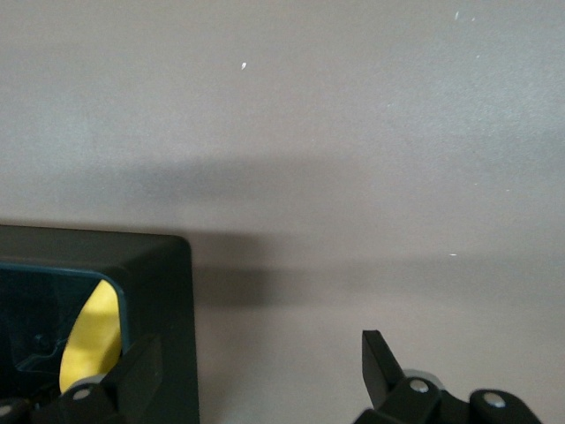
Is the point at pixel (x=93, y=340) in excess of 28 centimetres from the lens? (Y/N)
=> N
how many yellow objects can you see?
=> There is one yellow object.
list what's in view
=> A dark open container, a yellow object, black gripper fingers and a plain grey surface.
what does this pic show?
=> A wrist camera view of a grey surface with a dark container at the lower left, something yellow inside it, and black gripper fingers at the bottom edge.
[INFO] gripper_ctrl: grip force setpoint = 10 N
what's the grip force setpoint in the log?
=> The grip force setpoint is 10 N.
